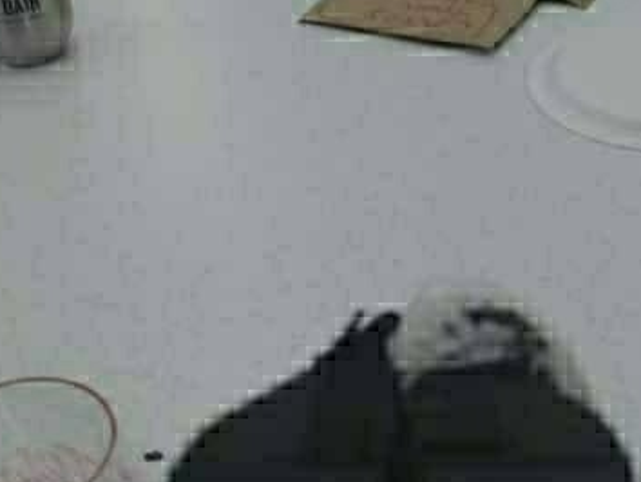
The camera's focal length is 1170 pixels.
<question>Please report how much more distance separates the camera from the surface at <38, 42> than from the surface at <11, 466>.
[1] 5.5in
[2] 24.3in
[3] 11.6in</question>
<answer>[2] 24.3in</answer>
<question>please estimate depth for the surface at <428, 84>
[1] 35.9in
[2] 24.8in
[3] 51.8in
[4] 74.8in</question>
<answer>[1] 35.9in</answer>
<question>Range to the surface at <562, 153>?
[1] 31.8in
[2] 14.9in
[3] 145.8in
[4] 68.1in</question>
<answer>[1] 31.8in</answer>
